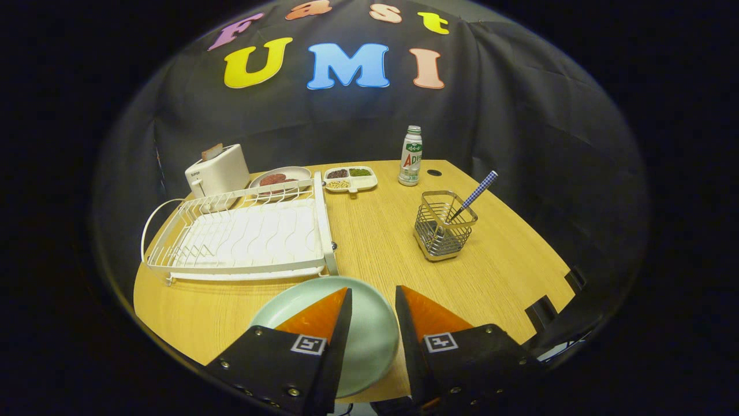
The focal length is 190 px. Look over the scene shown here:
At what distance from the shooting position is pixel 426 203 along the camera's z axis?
0.984 ft

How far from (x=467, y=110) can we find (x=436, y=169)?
0.493 meters

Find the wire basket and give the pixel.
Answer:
(445, 226)

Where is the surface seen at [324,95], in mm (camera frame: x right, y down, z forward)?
(-201, -559, 594)

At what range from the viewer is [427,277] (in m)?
0.282

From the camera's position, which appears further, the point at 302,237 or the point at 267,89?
the point at 267,89

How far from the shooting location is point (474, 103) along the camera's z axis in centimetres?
73.1

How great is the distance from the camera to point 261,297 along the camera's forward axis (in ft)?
0.755

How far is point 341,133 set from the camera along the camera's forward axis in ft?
2.356

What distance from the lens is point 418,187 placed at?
56.0 centimetres

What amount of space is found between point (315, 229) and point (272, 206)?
16.3cm

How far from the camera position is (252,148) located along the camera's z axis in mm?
627

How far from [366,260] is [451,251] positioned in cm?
14.9

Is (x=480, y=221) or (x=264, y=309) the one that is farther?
(x=480, y=221)

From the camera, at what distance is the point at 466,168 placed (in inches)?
38.27

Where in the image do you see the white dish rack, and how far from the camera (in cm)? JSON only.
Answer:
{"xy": [248, 237], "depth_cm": 33.3}

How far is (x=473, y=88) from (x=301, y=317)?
3.869 feet

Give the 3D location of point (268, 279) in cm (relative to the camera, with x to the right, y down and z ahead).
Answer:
(-17.0, 11.7, 25.3)

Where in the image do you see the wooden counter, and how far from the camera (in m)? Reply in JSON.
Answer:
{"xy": [507, 272], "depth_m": 0.277}

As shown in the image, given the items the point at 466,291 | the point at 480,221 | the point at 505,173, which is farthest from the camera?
the point at 505,173
